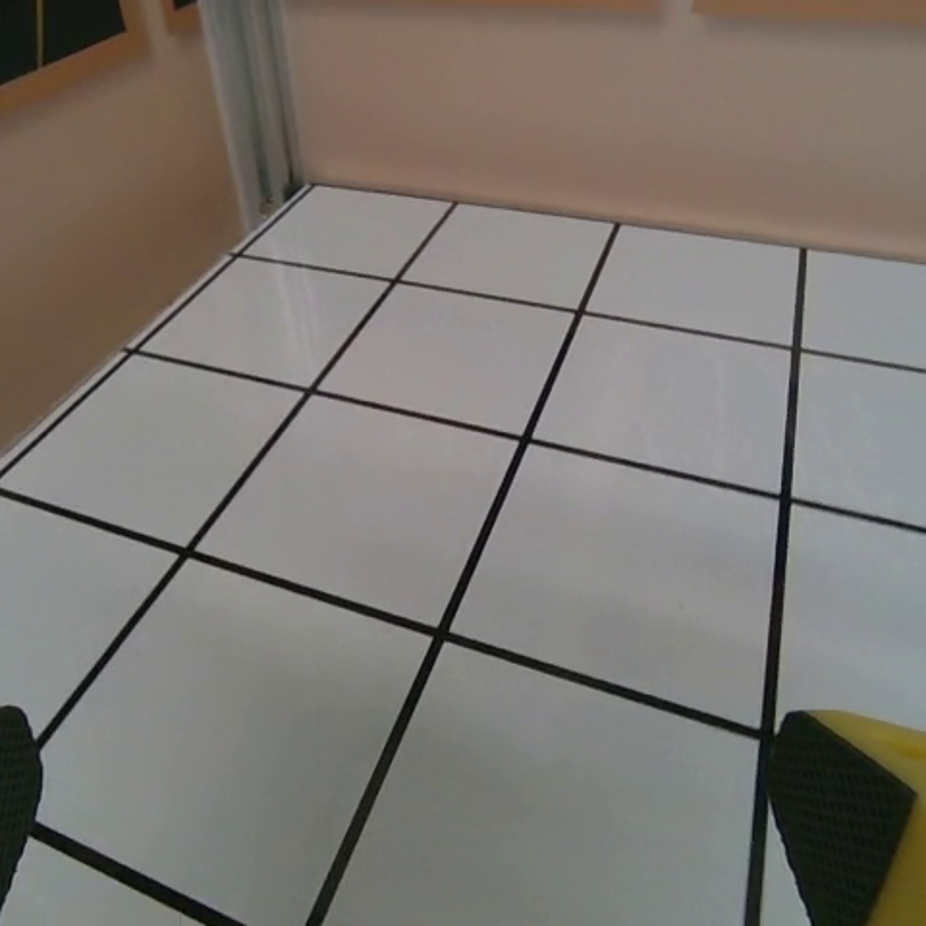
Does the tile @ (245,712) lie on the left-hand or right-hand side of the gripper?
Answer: Left.
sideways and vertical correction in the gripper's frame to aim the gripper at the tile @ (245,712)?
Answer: Left: 48 mm, down: 100 mm.
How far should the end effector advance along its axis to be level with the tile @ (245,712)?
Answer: About 108 mm.
